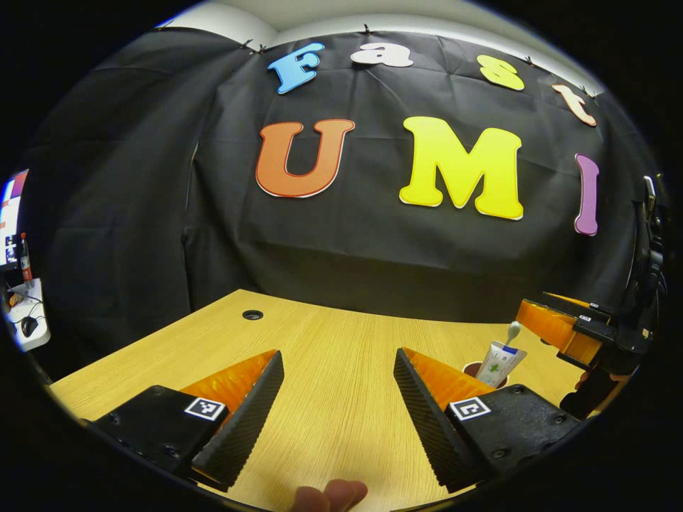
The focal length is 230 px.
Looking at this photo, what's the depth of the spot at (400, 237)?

629 millimetres.

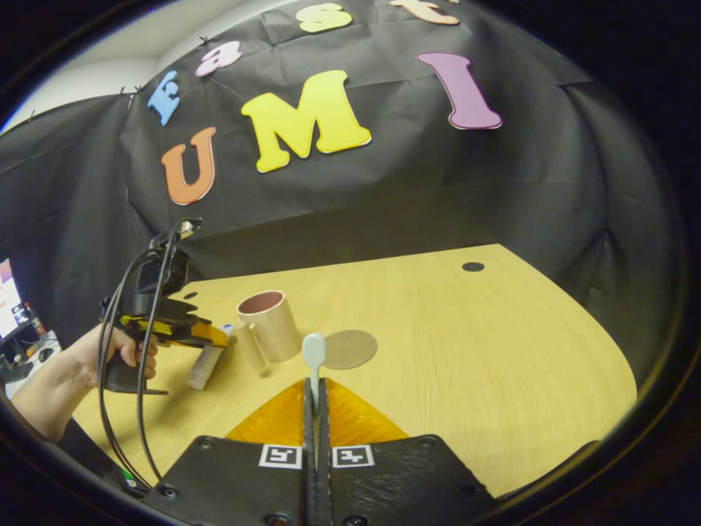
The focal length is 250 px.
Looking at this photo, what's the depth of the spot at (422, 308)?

385 millimetres.

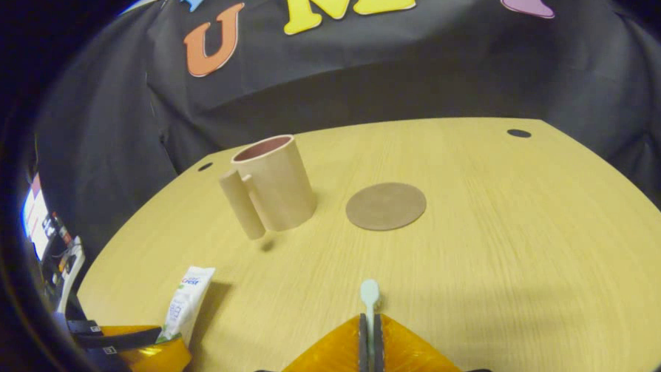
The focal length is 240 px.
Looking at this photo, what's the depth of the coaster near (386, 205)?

256 millimetres.

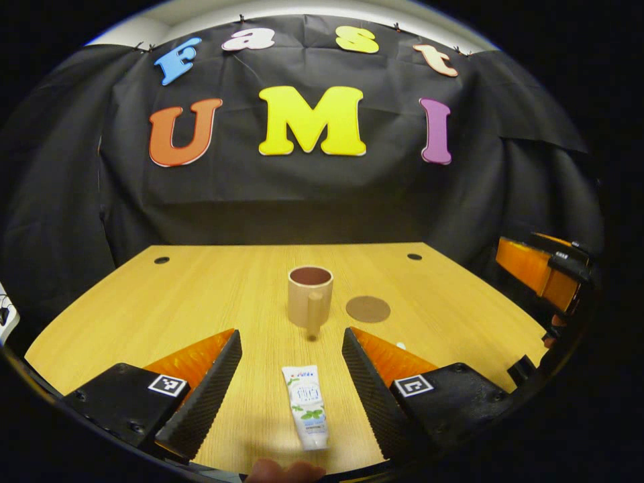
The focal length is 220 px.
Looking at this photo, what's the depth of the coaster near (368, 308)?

370 millimetres.

